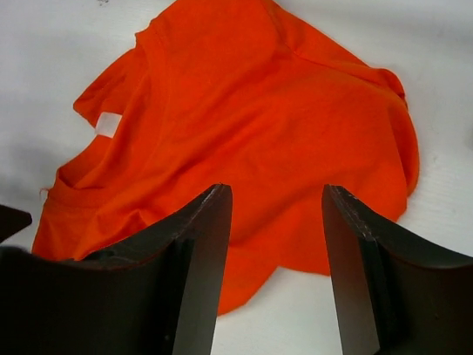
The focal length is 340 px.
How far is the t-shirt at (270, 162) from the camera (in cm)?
32.7
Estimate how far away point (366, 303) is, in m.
0.078
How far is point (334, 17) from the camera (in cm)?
33.4
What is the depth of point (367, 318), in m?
0.077
